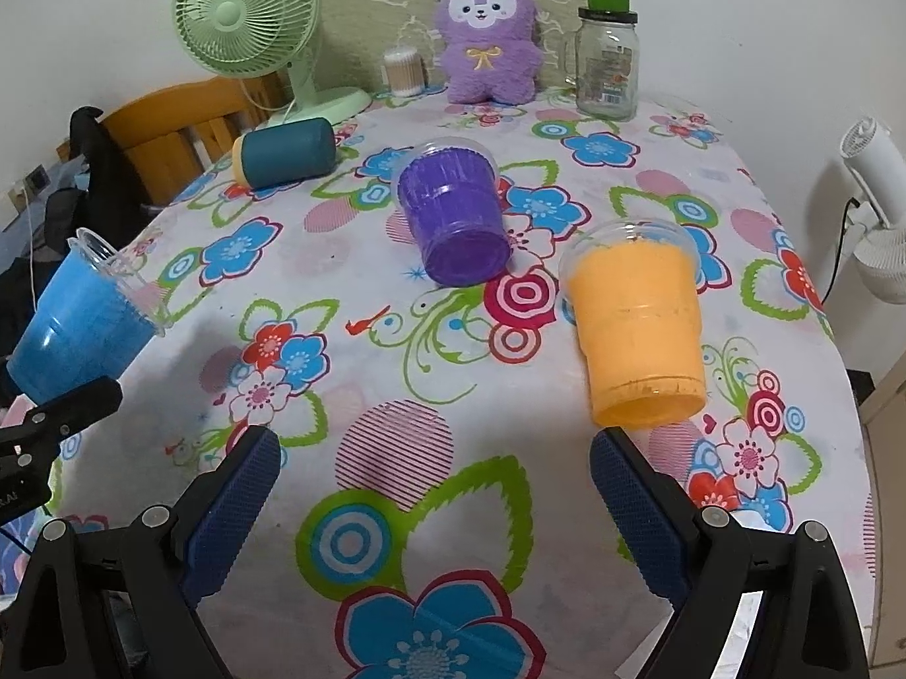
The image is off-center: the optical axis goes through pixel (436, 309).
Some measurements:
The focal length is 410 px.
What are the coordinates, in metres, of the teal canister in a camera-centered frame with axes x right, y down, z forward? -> -0.161, -0.173, 0.382
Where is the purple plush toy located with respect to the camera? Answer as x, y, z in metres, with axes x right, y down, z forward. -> 0.069, -0.399, 0.414
